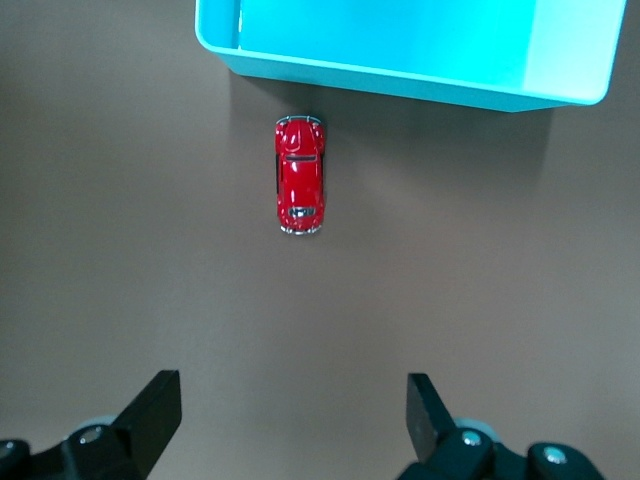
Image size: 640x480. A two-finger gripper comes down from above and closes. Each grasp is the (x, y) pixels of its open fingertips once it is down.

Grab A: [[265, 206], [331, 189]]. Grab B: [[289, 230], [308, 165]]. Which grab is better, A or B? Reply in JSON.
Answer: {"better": "A", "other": "finger_hits_object"}

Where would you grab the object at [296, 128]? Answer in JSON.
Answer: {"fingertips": [[265, 176], [330, 175]]}

